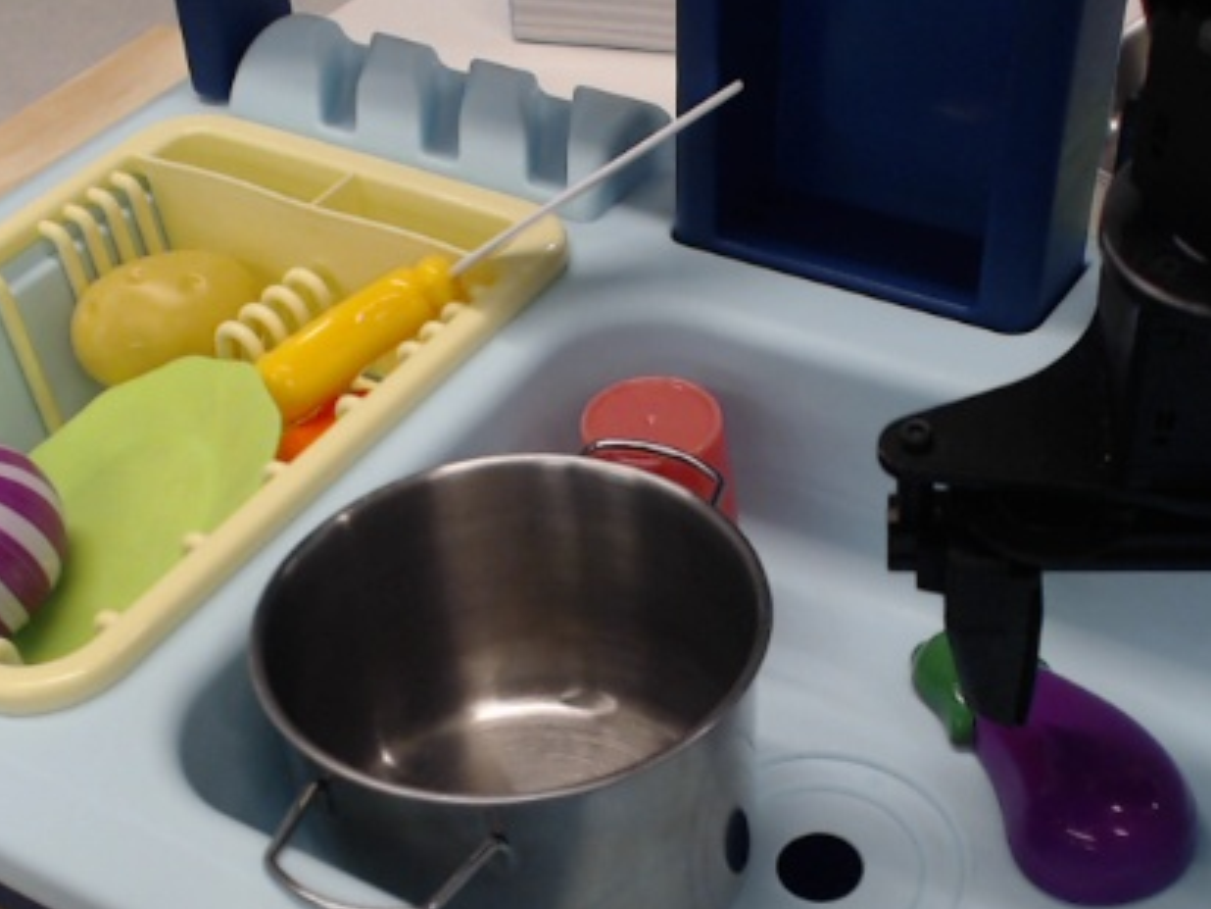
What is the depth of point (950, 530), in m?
0.305
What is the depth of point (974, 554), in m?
0.297
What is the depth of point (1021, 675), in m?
0.319
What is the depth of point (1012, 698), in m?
0.326
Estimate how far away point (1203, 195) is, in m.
0.241
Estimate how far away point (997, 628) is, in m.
0.308
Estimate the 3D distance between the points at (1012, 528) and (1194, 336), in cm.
5.2
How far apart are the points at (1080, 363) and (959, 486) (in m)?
0.029
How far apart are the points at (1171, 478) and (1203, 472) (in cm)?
0.5
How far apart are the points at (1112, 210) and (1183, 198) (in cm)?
1.3
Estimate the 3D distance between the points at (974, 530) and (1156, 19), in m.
0.092
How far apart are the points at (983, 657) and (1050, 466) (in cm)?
4.2
